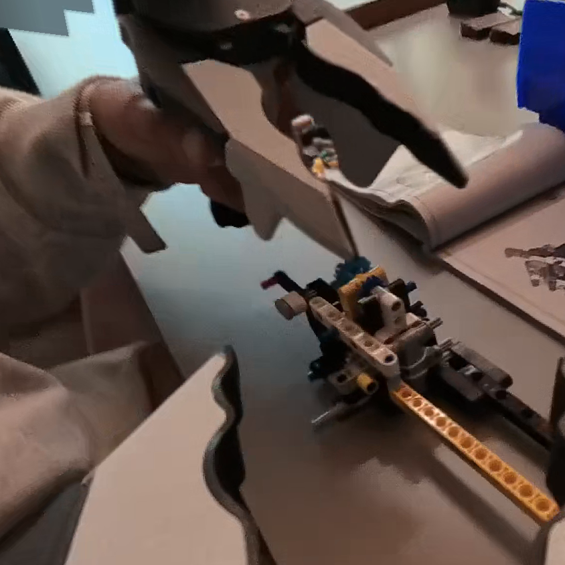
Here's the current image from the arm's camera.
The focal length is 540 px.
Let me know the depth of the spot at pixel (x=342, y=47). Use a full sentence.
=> In camera coordinates, the spot at pixel (x=342, y=47) has a depth of 11 in.
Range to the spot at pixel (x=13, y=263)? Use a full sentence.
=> In camera coordinates, the spot at pixel (x=13, y=263) has a depth of 15 in.
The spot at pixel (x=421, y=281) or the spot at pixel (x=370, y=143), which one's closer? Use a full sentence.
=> Of the spot at pixel (x=421, y=281) and the spot at pixel (x=370, y=143), the one nearer the lens is the spot at pixel (x=370, y=143).
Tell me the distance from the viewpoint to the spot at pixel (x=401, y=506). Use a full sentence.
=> The image puts the spot at pixel (x=401, y=506) at a depth of 8 in.
